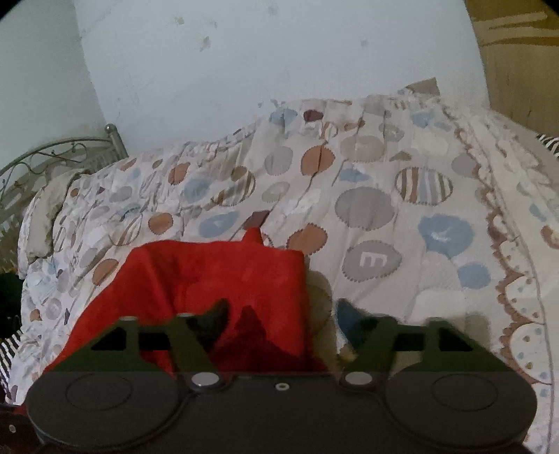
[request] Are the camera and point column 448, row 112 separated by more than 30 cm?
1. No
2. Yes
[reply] 2
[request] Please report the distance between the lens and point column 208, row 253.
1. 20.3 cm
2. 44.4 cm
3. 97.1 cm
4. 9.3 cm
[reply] 1
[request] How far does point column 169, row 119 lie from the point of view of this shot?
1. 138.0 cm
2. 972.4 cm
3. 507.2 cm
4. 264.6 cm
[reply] 1
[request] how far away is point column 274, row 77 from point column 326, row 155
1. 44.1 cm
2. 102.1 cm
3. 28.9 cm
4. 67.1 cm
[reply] 2
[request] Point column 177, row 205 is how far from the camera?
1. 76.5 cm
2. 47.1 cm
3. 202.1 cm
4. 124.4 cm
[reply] 2
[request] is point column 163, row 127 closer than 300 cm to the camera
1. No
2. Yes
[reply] 2
